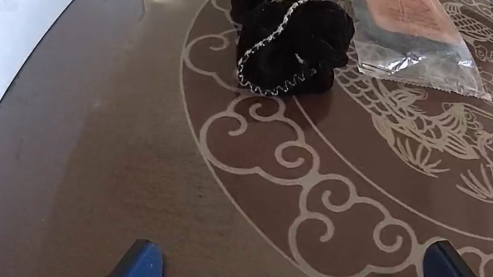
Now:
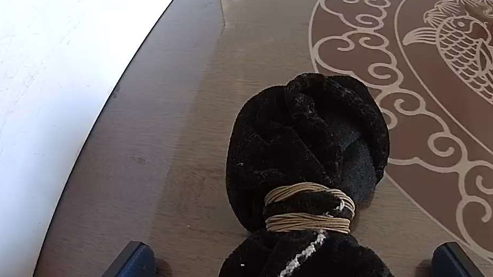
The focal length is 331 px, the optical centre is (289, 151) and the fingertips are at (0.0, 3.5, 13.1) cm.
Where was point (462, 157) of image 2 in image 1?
[311, 169]
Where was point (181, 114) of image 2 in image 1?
[66, 112]
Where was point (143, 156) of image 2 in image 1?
[28, 159]
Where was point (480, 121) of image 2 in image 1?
[347, 130]
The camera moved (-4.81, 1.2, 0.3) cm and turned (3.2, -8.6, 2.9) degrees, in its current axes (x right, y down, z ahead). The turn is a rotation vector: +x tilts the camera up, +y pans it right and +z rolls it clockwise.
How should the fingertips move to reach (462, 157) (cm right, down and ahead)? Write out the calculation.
Match in image 1: (311, 169)
Lens distortion: too large to triangulate
Depth ≈ 13.9 cm
Right of the camera ≈ 8.0 cm
Down from the camera ≈ 0.2 cm
Offset = (right, down, depth) - fingertips = (8.0, 0.2, 13.9) - (0.0, 3.5, 13.1) = (8.0, -3.3, 0.8) cm
Between the fingers? no
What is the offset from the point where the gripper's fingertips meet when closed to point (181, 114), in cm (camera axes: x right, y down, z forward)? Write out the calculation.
Match in image 1: (66, 112)
Lens distortion: too large to triangulate
Depth ≈ 15.6 cm
Right of the camera ≈ -5.3 cm
Down from the camera ≈ -1.8 cm
Offset = (right, down, depth) - fingertips = (-5.3, -1.8, 15.6) - (0.0, 3.5, 13.1) = (-5.3, -5.3, 2.5) cm
Between the fingers? no
